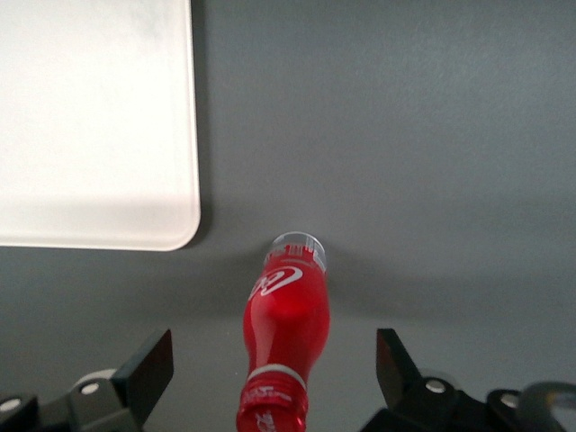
Input: Under 30 in from the camera, the spot at pixel (172, 95)?
Output: Yes.
Input: Say the depth of the spot at pixel (265, 76). No need to be exact.
Output: 11 in.
Input: If I'm looking through this camera, how far away is the spot at pixel (345, 167)? No need to be exact.
Output: 11 in.
Input: What distance is there between the spot at pixel (65, 254) and the spot at pixel (172, 95)? No need to be exact.
Output: 7 in.
Input: I want to know how far the spot at pixel (345, 167) is from the spot at pixel (265, 76). No need to be exact.
Output: 4 in.
